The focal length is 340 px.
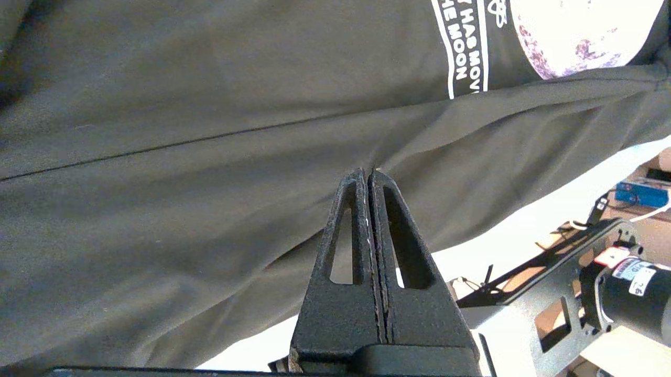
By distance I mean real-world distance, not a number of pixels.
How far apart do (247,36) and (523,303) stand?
0.400m

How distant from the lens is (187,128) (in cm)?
14.5

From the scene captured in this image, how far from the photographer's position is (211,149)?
0.491 ft

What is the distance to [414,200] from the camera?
210mm

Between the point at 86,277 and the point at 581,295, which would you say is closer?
the point at 86,277

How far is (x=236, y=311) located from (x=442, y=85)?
0.173m

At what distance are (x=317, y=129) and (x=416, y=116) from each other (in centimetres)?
5.9

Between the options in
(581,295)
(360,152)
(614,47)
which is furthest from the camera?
(581,295)

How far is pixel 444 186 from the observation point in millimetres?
218

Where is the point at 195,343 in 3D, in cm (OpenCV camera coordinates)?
(-7.2, 7.7, 17.4)

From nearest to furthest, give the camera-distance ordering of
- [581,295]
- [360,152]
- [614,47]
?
[360,152]
[614,47]
[581,295]

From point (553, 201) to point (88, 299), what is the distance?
34.7 cm

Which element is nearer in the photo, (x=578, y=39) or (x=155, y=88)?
(x=155, y=88)

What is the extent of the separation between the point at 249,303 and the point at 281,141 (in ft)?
0.287

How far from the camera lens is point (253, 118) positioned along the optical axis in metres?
0.157

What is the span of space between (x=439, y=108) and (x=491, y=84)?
0.159 ft

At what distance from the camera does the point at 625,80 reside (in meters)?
0.254

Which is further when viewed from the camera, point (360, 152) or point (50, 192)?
point (360, 152)

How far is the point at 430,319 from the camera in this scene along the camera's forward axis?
0.242 feet

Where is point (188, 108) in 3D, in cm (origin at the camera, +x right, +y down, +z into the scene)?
(-6.2, -3.6, 14.3)

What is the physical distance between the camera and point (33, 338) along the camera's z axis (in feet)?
0.427

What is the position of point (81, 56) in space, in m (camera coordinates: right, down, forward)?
(-0.093, -0.050, 0.123)

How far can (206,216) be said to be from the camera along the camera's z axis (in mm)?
154
